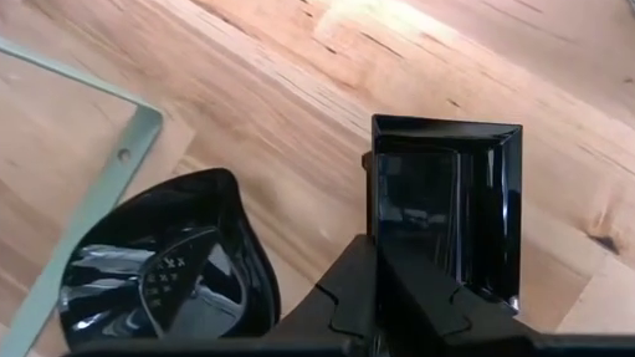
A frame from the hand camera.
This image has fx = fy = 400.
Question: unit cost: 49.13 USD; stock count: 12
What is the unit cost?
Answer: 49.13 USD

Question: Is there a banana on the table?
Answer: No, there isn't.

Question: What depth would a depth sensor at the camera report for the square black dish at column 465, row 199 (inches)? Just the number.
Answer: 4.6

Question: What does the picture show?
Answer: Two glossy black dishes on a wooden surface, with a dark gripper at the bottom and part of a pale green frame on the left.

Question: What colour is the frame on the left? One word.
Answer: Green

